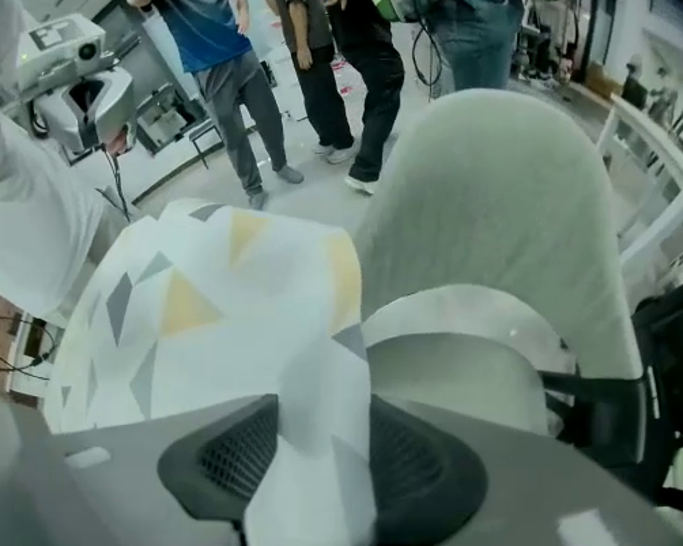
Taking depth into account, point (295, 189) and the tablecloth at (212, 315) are 1537 mm apart.
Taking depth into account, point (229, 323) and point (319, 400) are 86 mm apart.
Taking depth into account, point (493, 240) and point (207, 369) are 341 mm apart.
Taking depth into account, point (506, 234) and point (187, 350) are 366 mm apart.
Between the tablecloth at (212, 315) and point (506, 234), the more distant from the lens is point (506, 234).
